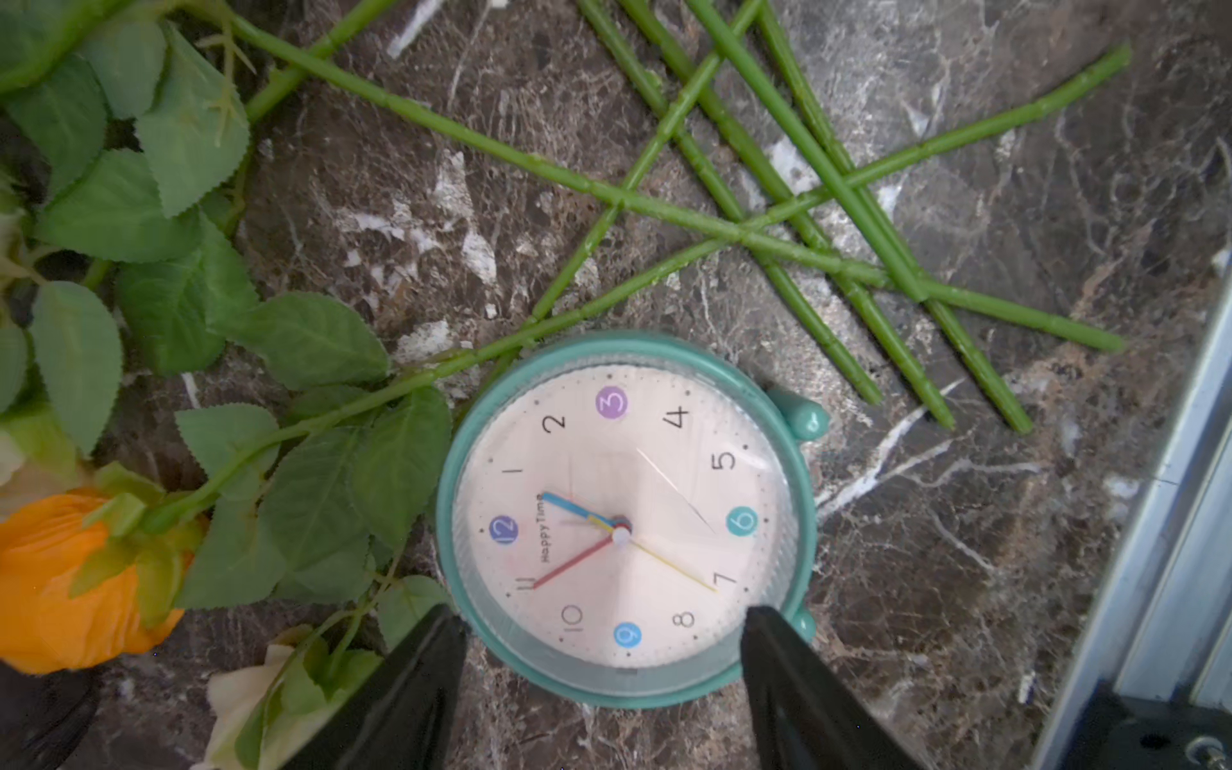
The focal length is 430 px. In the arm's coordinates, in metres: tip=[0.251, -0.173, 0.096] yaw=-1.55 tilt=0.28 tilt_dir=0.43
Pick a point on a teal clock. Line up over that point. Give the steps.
Teal clock: pixel (626, 517)
Where the gripper would land: (616, 533)
Error right in the picture ≈ 0.003 m
Error up in the picture ≈ 0.004 m
Picture right, in the arm's axes = (cos(yaw), sin(yaw)) = (cos(-1.55), sin(-1.55)) = (0.021, -1.000)
Picture up, in the arm's axes = (-sin(yaw), cos(yaw)) = (1.000, 0.021)
Move = error right · picture right + error up · picture up = 0.003 · (0.021, -1.000) + 0.004 · (1.000, 0.021) = (0.004, -0.003) m
Goal = tip + move = (0.251, -0.173) + (0.004, -0.003) = (0.255, -0.176) m
Distance to move = √(0.004² + (-0.003)²) = 0.005 m
Lined up already (within 0.02 m)? 0.005 < 0.02, so yes
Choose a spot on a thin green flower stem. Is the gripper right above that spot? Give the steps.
Thin green flower stem: pixel (810, 110)
Where the gripper would land: (616, 533)
Error right in the picture ≈ 0.060 m
Error up in the picture ≈ 0.122 m
Picture right, in the arm's axes = (cos(yaw), sin(yaw)) = (cos(-1.55), sin(-1.55)) = (0.021, -1.000)
Picture up, in the arm's axes = (-sin(yaw), cos(yaw)) = (1.000, 0.021)
Move = error right · picture right + error up · picture up = 0.060 · (0.021, -1.000) + 0.122 · (1.000, 0.021) = (0.123, -0.057) m
Goal = tip + move = (0.251, -0.173) + (0.123, -0.057) = (0.374, -0.230) m
Distance to move = √(0.123² + (-0.057)²) = 0.136 m
Lined up (within 0.02 m)? 0.136 ≥ 0.02, so no
